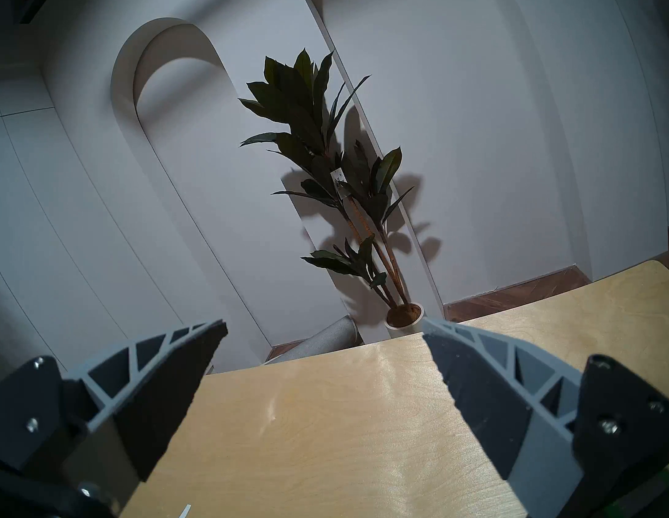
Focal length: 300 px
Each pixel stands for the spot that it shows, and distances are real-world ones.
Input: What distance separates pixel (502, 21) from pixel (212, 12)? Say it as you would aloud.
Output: one hundred thirty-five centimetres
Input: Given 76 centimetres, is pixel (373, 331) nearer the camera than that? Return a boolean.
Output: false
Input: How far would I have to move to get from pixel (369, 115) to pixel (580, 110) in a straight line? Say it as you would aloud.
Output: ninety-six centimetres
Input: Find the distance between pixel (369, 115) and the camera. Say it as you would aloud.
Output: one hundred forty-five centimetres
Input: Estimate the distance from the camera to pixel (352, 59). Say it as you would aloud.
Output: one hundred thirty-five centimetres
